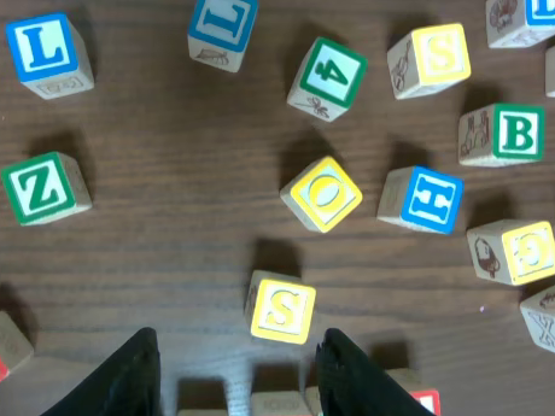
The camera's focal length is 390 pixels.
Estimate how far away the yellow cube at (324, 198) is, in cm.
20.5
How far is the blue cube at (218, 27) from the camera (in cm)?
19.5
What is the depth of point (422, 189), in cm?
20.9
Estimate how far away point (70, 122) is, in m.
0.222
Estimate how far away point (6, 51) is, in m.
0.219
